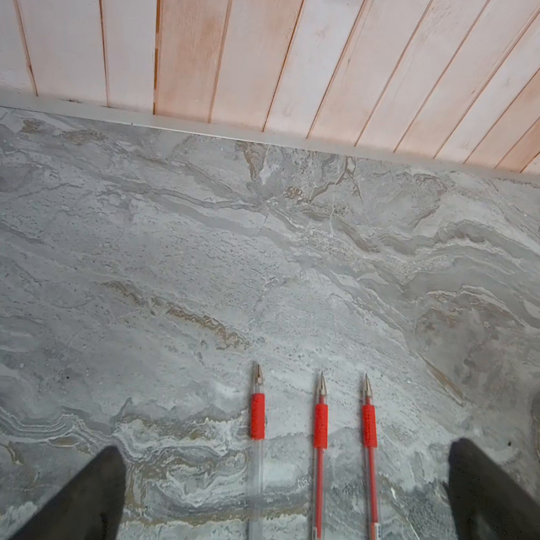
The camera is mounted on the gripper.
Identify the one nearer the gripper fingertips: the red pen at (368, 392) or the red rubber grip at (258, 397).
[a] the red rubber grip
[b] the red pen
a
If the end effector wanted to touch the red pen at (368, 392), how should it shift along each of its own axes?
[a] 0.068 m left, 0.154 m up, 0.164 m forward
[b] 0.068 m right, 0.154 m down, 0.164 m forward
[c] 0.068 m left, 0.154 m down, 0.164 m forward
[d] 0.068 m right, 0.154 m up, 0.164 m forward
b
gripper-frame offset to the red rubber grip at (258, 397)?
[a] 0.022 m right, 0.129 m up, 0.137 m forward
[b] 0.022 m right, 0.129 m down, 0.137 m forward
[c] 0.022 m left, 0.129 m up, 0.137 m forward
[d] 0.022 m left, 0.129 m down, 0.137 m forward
d
